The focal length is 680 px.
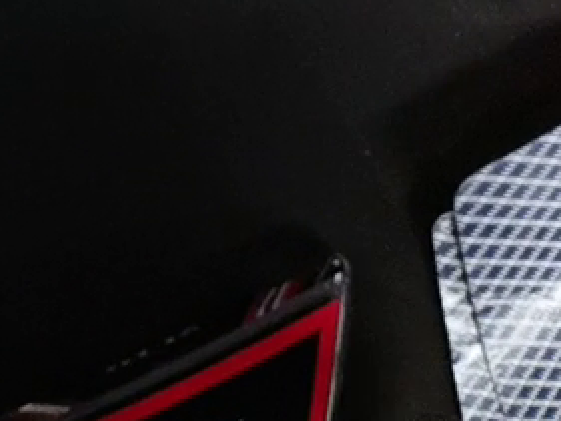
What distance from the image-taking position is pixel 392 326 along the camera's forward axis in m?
0.107

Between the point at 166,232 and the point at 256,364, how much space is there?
0.074 feet

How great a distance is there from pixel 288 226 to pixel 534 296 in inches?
1.72

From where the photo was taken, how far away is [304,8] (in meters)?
0.092

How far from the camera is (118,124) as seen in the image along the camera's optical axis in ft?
0.296

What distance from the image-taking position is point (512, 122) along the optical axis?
10.3 centimetres

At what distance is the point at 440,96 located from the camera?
9.9cm

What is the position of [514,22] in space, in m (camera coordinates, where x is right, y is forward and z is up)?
(0.037, 0.099, 0.028)

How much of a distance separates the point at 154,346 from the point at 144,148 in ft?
0.098

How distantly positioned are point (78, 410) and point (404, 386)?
52 millimetres

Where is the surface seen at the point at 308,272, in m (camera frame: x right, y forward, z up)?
(0.004, 0.101, -0.009)

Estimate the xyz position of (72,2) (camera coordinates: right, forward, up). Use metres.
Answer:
(-0.027, 0.085, 0.028)

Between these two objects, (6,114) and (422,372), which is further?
(422,372)

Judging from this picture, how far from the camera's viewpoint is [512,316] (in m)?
0.108

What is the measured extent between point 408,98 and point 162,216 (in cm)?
3.9

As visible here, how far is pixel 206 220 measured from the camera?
96mm

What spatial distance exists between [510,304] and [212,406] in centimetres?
5.0

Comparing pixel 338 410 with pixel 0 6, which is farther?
pixel 338 410

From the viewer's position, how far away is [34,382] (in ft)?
0.321

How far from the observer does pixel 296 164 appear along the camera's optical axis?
0.097m
